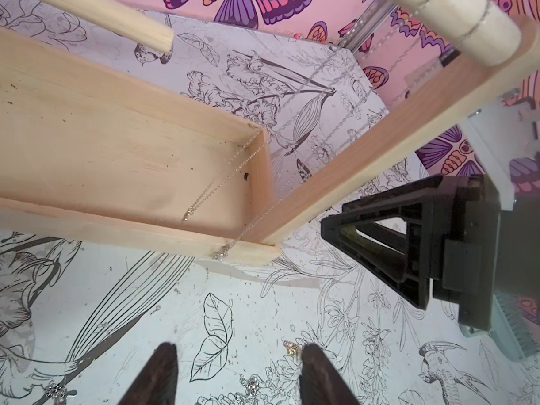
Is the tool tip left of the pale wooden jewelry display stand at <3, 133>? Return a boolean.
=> false
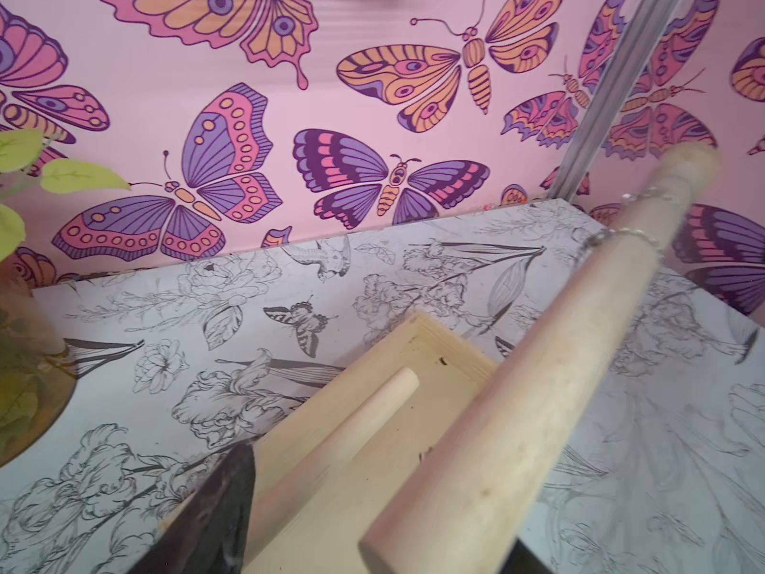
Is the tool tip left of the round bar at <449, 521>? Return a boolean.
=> true
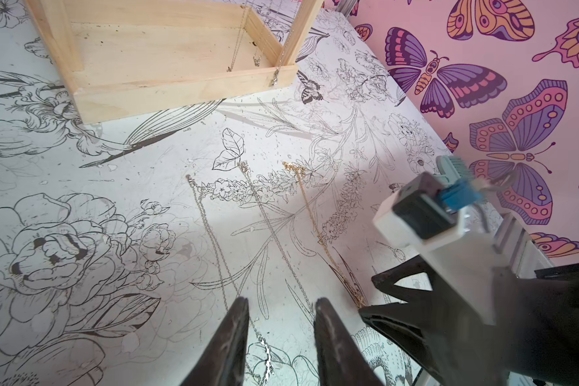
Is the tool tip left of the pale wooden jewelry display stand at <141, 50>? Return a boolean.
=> false
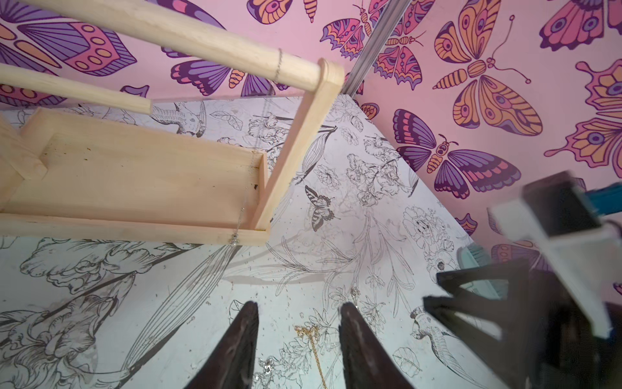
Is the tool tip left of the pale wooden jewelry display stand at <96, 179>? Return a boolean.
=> false
